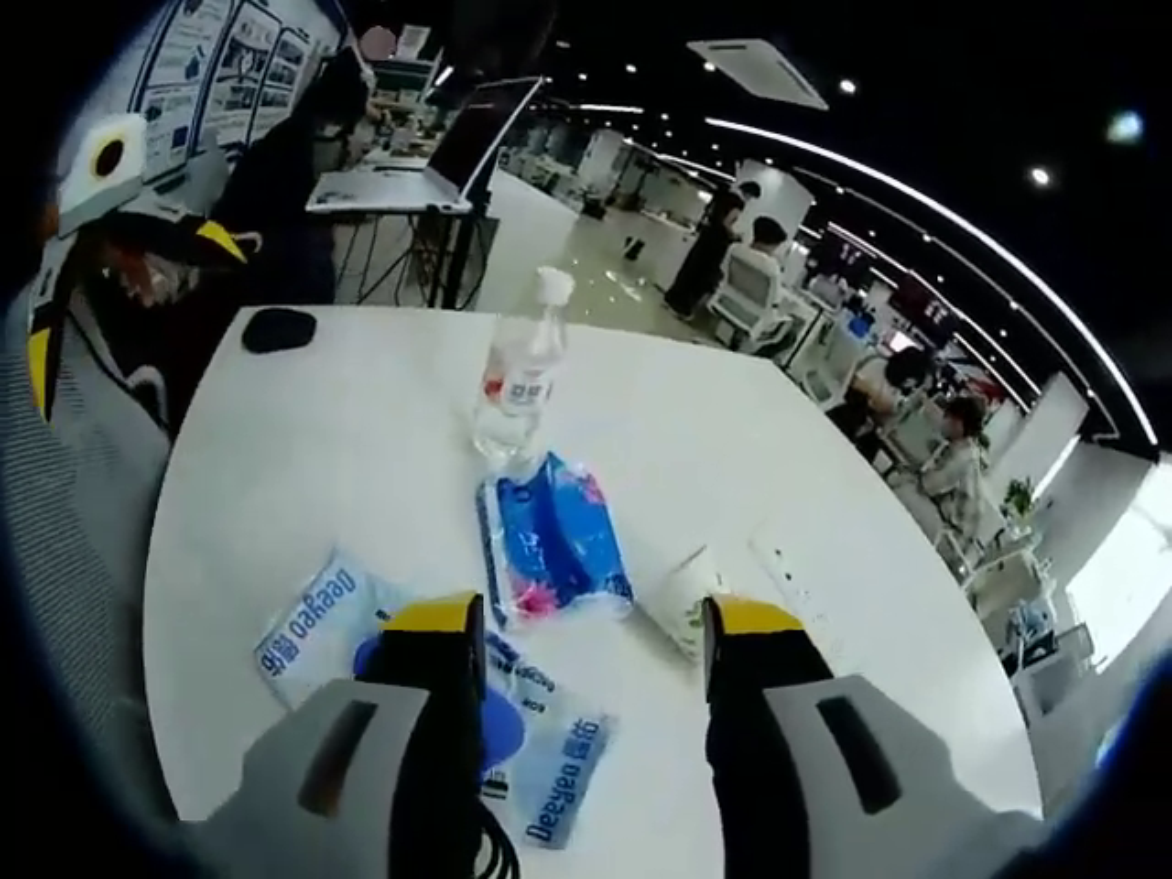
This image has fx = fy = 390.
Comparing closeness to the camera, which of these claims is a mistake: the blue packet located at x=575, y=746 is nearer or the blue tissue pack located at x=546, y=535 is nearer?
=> the blue tissue pack is nearer
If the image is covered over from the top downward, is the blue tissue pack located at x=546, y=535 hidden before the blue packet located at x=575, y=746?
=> yes
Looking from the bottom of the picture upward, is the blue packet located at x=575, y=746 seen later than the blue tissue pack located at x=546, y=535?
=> no
